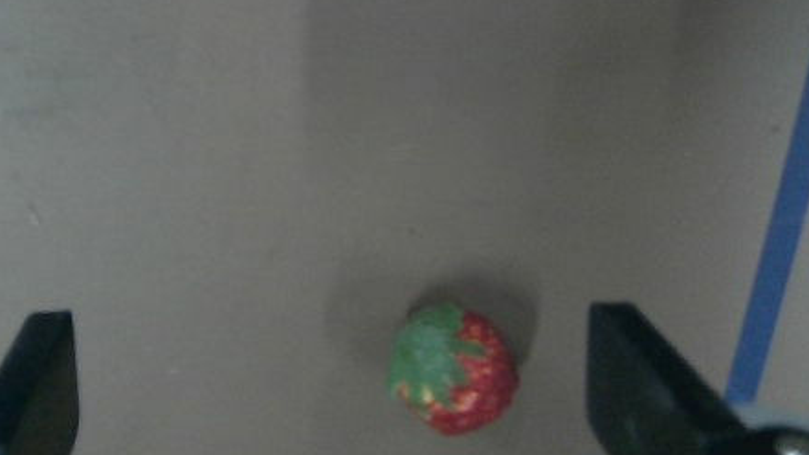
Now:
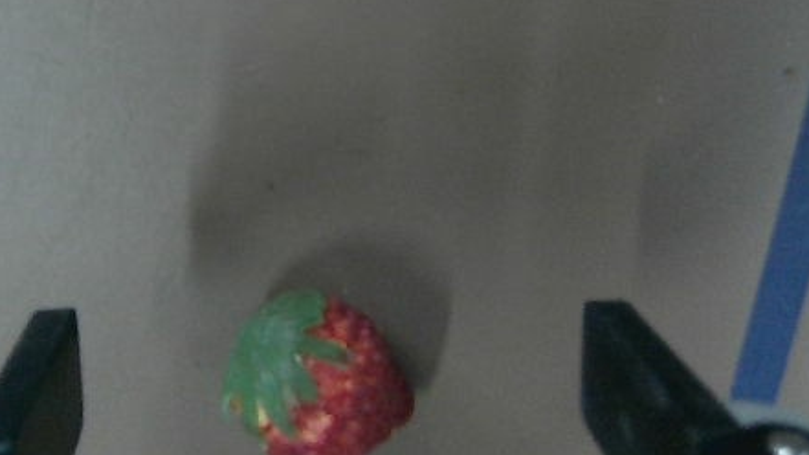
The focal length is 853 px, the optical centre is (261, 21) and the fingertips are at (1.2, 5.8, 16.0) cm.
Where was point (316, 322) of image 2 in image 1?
[459, 328]
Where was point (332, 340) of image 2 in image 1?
[472, 340]
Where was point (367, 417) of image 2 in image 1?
[500, 391]
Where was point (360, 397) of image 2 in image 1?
[495, 378]
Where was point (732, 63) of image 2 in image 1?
[736, 125]
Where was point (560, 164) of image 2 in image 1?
[615, 201]
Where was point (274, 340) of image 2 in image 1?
[431, 343]
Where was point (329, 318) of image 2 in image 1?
[466, 324]
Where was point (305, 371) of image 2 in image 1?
[457, 363]
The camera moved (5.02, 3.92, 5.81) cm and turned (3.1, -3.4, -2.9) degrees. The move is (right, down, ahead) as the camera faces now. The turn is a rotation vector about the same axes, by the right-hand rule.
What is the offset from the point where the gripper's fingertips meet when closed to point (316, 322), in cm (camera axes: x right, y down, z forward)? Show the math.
In image 1: (459, 328)
Lens distortion: small
With the camera's turn undone = (459, 328) rotated by (-3.1, 3.4, 2.9) degrees = (500, 398)
Shift in x = 500 − 316 = 184 px
Pixels from centre = 500 − 261 = 239 px
Depth = (focal length × move right − pixels from centre × move ahead) ÷ shift = (853 × 5.02 − 239 × 5.81) ÷ 184 = (4282.06 − 1388.59) ÷ 184 = 2893.47 ÷ 184 = 15.7 cm
Right of the camera = (x − centre x) × depth ÷ focal length = (316 − 261) × 15.7 ÷ 853 = 1.0 cm
Down from the camera = (y − centre y) × depth ÷ focal length = (322 − 21) × 15.7 ÷ 853 = 5.5 cm
Offset = (right, down, depth) − fingertips = (1.0, 5.5, 15.7) − (1.2, 5.8, 16.0) = (-0.2, -0.3, -0.3) cm
If I closed now, would that point be between the fingertips? yes
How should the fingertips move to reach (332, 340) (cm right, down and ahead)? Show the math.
In image 1: (472, 340)
Lens distortion: small
With the camera's turn undone = (472, 340) rotated by (-3.1, 3.4, 2.9) degrees = (514, 412)
Shift in x = 514 − 332 = 182 px
Pixels from centre = 514 − 261 = 253 px
Depth = (focal length × move right − pixels from centre × move ahead) ÷ shift = (853 × 5.02 − 253 × 5.81) ÷ 182 = (4282.06 − 1469.93) ÷ 182 = 2812.13 ÷ 182 = 15.5 cm
Right of the camera = (x − centre x) × depth ÷ focal length = (332 − 261) × 15.5 ÷ 853 = 1.3 cm
Down from the camera = (y − centre y) × depth ÷ focal length = (340 − 21) × 15.5 ÷ 853 = 5.8 cm
Offset = (right, down, depth) − fingertips = (1.3, 5.8, 15.5) − (1.2, 5.8, 16.0) = (0.1, 0.0, -0.5) cm
If I closed now, would that point be between the fingertips? yes
